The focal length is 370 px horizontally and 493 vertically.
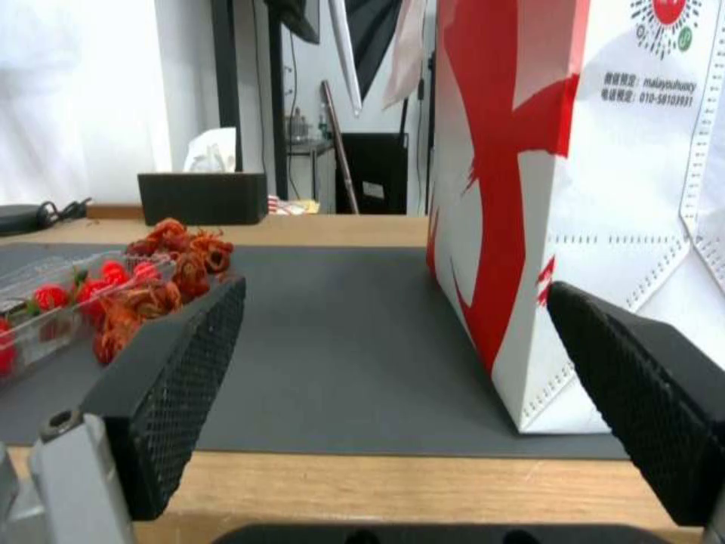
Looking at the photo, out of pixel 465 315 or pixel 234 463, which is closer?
pixel 234 463

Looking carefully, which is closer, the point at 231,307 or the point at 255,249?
the point at 231,307

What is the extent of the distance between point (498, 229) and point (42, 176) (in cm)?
102.5

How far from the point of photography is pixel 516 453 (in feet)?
0.72

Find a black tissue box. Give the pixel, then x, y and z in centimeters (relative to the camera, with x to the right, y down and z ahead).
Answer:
(200, 197), at (-32.7, -11.1, 73.1)

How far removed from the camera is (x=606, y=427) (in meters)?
0.23

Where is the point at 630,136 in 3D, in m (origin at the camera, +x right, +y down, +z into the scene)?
(0.144, -0.055, 0.196)

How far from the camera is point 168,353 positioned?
83 mm

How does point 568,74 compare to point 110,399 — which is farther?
point 568,74

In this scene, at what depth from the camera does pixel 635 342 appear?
0.09 meters

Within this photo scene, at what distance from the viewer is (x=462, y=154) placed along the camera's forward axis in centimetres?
31.5

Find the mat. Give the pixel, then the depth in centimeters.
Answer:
(340,340), 34.4 centimeters

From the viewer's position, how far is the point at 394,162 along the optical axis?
265.2 centimetres

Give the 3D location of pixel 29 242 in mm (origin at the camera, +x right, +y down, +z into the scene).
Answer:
(-592, -39, 644)

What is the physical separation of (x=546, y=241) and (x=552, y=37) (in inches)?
3.23

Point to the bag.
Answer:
[603,188]

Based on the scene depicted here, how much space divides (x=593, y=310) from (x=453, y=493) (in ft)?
0.42

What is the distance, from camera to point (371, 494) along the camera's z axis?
0.20m

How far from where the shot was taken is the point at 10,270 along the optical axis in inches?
20.04

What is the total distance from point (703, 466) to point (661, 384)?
13mm
